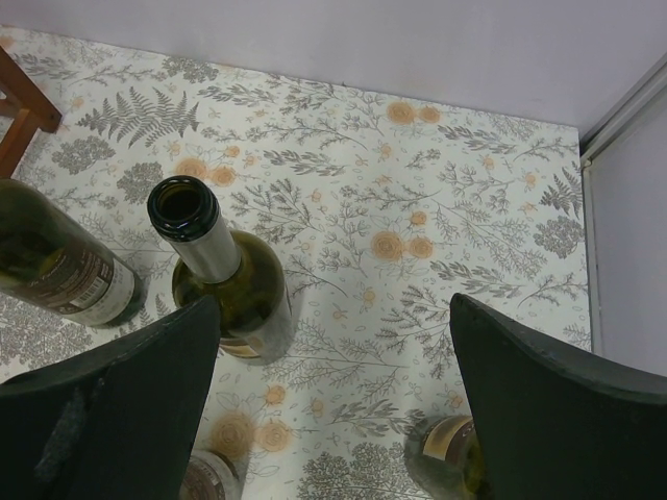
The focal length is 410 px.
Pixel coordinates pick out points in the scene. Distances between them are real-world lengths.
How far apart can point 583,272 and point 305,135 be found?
0.388 metres

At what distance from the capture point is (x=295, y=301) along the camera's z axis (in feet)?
1.502

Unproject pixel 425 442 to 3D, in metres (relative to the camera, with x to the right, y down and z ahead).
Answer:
(0.073, 0.155, 0.336)

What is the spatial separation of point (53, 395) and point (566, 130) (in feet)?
2.151

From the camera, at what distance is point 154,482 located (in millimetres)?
97

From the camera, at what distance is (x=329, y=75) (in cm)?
56.6

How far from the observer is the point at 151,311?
0.444 metres

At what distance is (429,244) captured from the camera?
493mm

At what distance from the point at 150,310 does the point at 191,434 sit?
36.1cm

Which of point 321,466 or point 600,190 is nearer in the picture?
point 321,466

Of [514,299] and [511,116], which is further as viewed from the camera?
[511,116]

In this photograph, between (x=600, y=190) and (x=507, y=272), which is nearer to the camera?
(x=507, y=272)

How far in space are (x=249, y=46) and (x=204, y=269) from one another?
0.443 metres

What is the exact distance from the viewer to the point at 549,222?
51.4cm

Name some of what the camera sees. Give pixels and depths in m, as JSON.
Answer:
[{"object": "uncorked bottle", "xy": [224, 281], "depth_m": 0.231}]

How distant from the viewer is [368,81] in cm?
56.4

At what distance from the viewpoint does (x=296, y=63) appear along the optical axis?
1.826 ft

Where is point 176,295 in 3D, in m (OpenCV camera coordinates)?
(-0.102, 0.026, 0.259)
